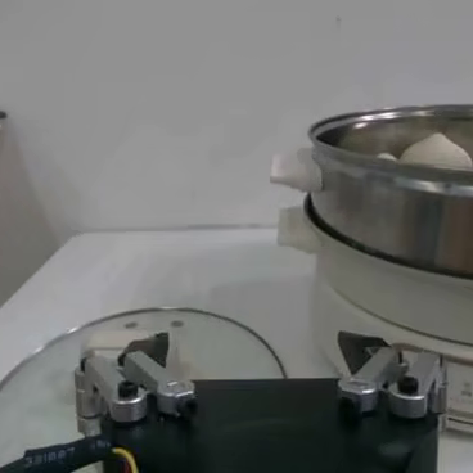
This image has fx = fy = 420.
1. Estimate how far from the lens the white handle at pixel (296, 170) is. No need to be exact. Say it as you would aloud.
thirty-seven centimetres
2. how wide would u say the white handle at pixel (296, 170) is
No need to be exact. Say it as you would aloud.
four centimetres
